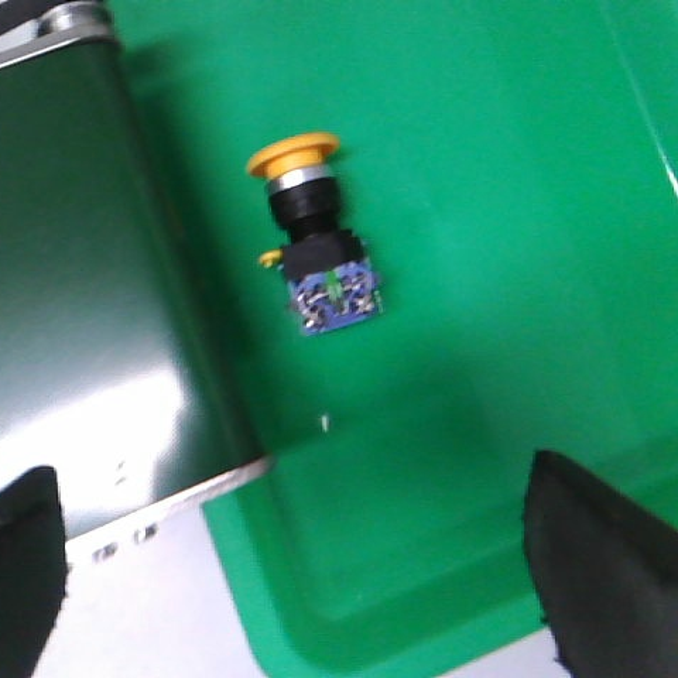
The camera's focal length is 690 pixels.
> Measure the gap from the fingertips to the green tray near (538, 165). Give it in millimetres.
244 mm.
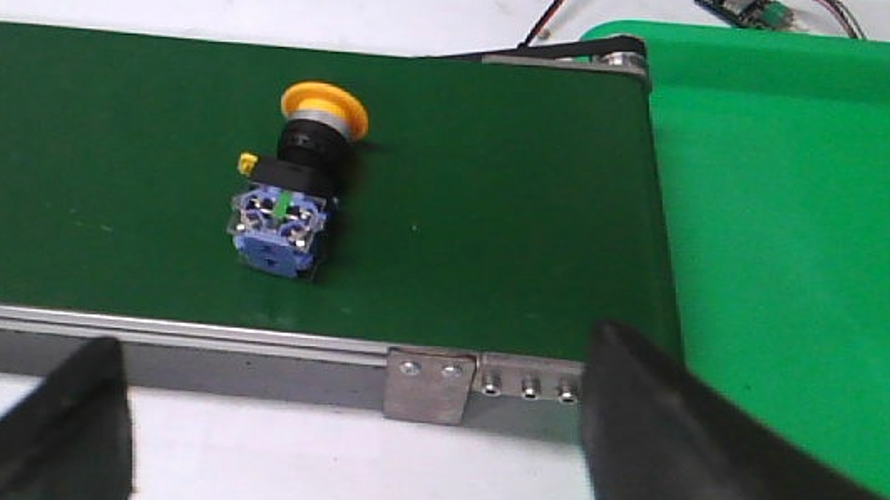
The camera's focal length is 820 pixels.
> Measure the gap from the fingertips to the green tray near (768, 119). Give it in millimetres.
410 mm.
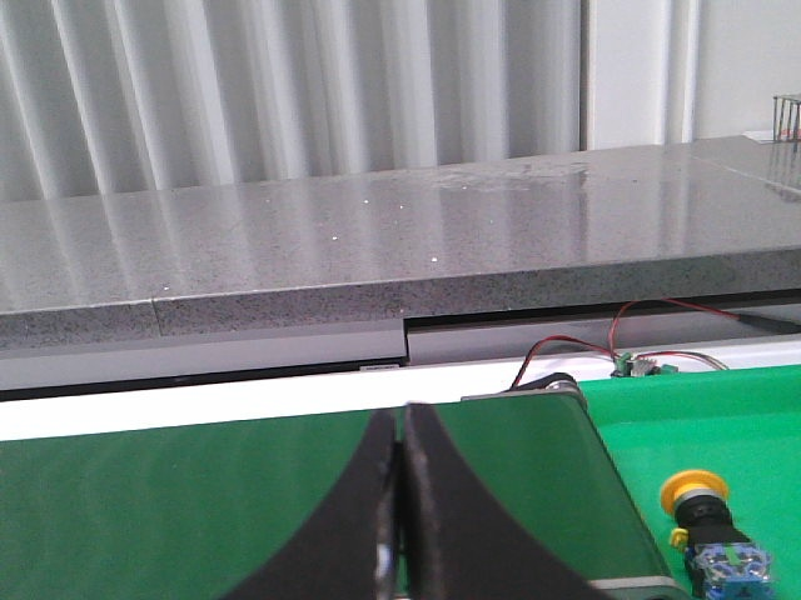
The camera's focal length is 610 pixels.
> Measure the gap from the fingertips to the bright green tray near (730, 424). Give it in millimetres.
422 mm.
